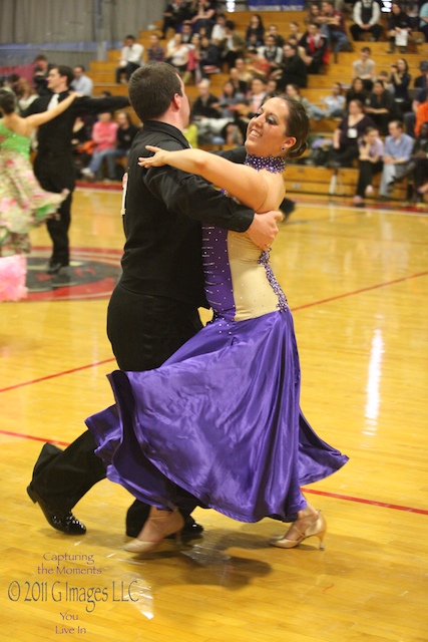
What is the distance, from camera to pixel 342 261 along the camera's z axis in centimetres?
955

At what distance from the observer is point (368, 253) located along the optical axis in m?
9.99

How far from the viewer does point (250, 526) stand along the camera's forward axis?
377 cm

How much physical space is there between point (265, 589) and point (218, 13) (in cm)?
1752

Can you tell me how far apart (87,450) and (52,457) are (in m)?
0.19

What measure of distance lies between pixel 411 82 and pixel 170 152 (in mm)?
13662

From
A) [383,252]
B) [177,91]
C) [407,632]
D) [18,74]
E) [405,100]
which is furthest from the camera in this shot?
[18,74]

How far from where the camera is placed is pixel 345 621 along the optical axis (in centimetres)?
295

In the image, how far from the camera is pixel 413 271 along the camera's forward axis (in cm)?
909

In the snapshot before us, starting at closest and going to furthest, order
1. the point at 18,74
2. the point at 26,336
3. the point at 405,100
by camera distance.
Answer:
the point at 26,336 → the point at 405,100 → the point at 18,74

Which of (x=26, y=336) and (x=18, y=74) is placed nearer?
(x=26, y=336)

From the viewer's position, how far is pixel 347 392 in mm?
5473

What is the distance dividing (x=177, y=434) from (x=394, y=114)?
12.5 m

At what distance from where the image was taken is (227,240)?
3354 millimetres

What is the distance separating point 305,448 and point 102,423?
736mm

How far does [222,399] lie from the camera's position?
10.6 ft

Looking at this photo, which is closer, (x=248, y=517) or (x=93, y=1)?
(x=248, y=517)

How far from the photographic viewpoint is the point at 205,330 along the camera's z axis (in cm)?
339

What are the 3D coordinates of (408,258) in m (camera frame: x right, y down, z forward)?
(1.89, -0.61, 9.76)

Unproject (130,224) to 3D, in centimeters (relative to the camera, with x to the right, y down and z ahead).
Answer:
(-28, -33, 342)

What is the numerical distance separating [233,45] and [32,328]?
12.5 meters

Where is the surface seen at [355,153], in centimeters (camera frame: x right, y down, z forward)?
(209, -246, 1478)
